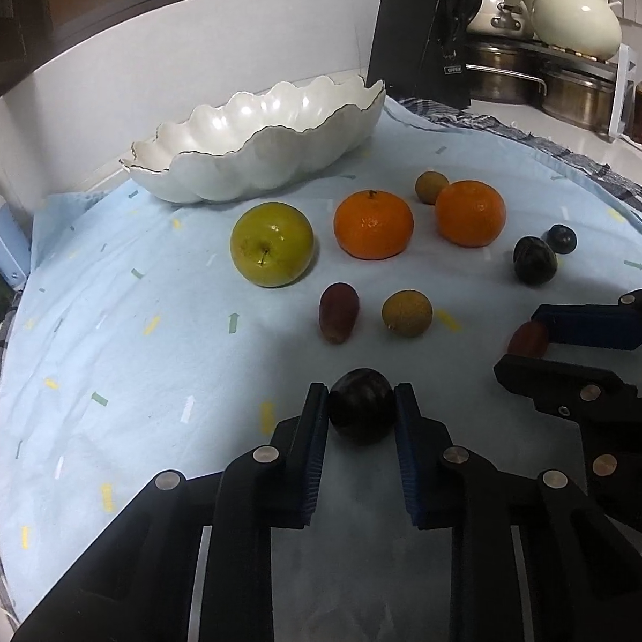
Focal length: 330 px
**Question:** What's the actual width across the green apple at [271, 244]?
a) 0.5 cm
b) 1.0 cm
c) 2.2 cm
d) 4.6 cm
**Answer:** d

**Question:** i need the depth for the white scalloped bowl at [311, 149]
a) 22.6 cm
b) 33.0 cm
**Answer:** a

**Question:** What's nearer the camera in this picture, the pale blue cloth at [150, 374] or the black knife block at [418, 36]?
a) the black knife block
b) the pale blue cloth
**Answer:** b

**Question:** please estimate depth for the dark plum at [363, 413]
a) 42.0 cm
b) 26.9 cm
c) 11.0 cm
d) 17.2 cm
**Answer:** c

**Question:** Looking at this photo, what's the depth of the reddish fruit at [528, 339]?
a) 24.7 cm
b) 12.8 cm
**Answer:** b

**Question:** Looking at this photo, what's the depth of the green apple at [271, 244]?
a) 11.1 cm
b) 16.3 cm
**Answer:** b

